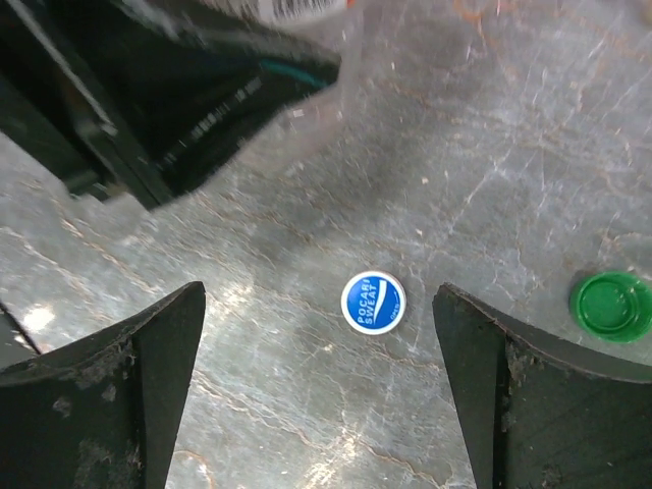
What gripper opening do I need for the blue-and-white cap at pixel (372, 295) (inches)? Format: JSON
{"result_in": 1.2}
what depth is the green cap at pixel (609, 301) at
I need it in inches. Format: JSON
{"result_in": 6.9}
